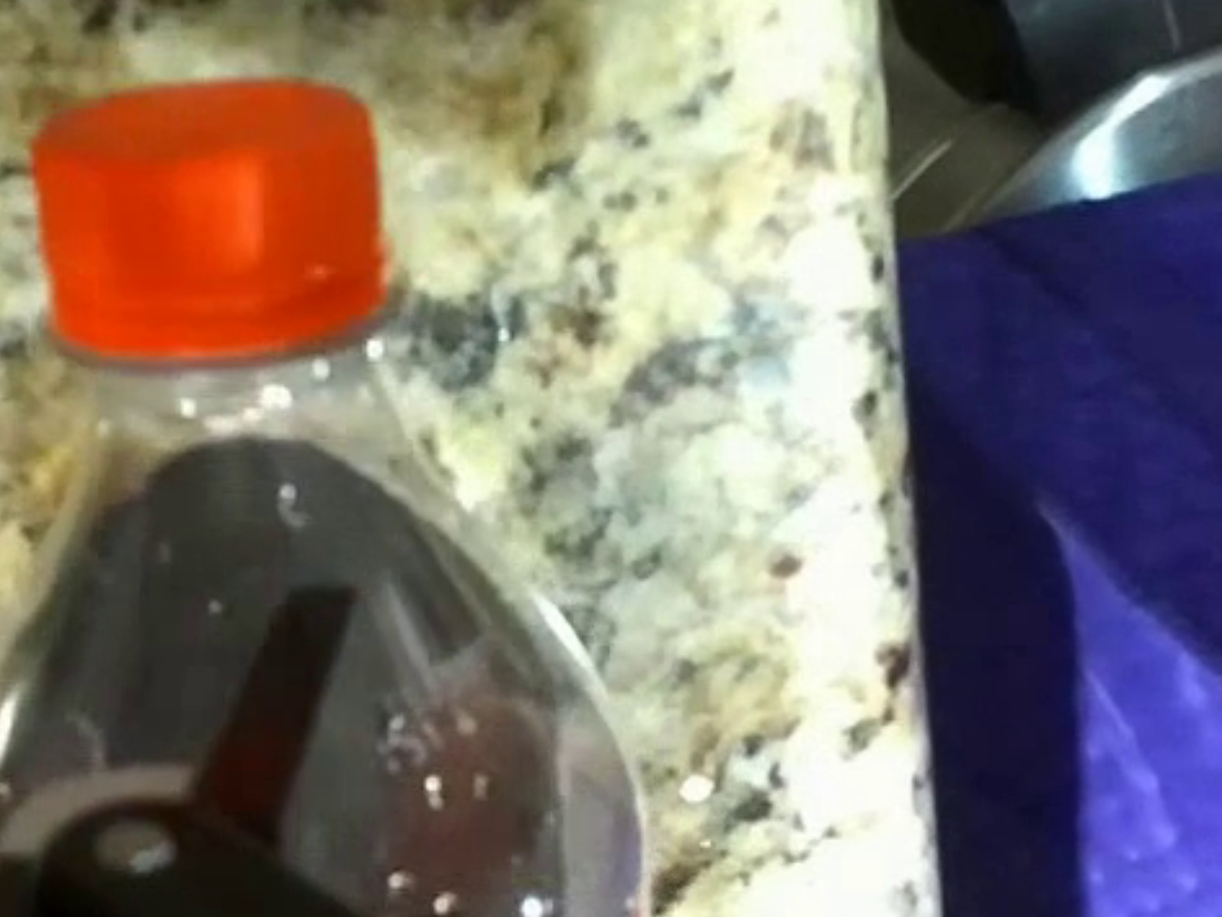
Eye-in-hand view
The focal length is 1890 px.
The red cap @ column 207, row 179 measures 29 millimeters across.
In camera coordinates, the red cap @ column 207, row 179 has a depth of 153 millimeters.
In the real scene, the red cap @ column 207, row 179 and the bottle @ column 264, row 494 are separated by 28 millimeters, point to point.
